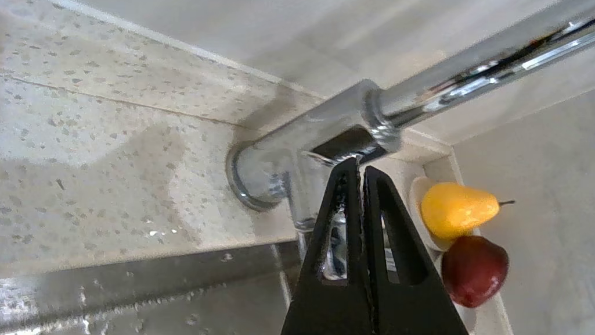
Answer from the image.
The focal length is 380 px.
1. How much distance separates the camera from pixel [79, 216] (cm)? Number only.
19.6
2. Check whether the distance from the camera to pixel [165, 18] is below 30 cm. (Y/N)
Y
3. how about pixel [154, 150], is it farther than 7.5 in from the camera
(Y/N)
Y
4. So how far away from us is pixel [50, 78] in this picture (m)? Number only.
0.207
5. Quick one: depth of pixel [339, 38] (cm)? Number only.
25.6
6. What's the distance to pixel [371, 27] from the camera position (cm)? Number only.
25.4
